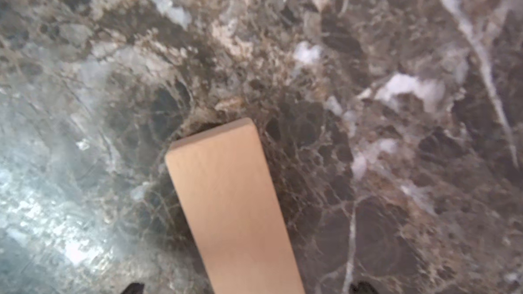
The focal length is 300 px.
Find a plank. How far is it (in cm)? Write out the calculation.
Location: (219, 173)
Endpoints: (205, 267), (288, 238)
Size in pixels = sqrt((288 - 205)^2 + (267 - 238)^2) = 88 px
Actual size: about 2.8 cm
Distance from the camera = focal length * actual size / size in pixels = 300 * 2.8 / 88 = 9.5 cm
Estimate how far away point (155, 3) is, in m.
0.094
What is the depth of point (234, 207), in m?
0.094
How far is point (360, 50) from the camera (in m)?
0.104
